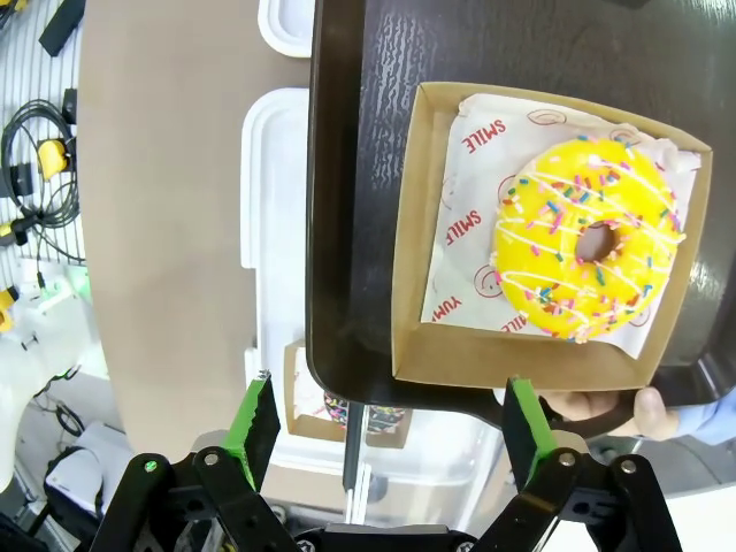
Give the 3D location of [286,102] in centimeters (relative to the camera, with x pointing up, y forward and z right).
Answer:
(16.6, 35.3, -7.5)

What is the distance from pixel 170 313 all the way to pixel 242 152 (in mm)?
220

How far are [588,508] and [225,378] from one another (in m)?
0.483

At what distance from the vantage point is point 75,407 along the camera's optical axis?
182.4 centimetres

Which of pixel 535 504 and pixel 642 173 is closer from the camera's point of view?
pixel 535 504

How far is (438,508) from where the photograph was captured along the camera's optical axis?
1.824ft

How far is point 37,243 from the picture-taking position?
612 millimetres

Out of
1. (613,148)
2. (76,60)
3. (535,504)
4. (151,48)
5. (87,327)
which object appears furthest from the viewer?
(87,327)

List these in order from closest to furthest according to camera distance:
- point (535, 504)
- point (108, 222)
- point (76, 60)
point (535, 504)
point (108, 222)
point (76, 60)

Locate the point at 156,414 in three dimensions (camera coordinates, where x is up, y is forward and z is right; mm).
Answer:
(-194, 544, -314)

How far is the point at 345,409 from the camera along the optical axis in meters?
0.451

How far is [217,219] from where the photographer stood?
426 mm

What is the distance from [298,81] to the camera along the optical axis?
0.367 m

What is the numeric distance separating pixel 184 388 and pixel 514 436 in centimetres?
50.4

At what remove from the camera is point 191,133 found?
39.3 cm

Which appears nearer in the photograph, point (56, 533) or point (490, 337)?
point (490, 337)

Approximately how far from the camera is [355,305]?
0.728 feet

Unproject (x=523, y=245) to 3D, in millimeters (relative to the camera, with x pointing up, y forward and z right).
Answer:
(15, 157, 62)

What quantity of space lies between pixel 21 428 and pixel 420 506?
290.9cm

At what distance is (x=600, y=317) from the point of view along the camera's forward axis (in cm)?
16.3

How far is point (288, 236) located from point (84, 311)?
0.494 m

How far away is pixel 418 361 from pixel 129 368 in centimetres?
49.7

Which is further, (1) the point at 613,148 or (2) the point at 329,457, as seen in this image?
(2) the point at 329,457
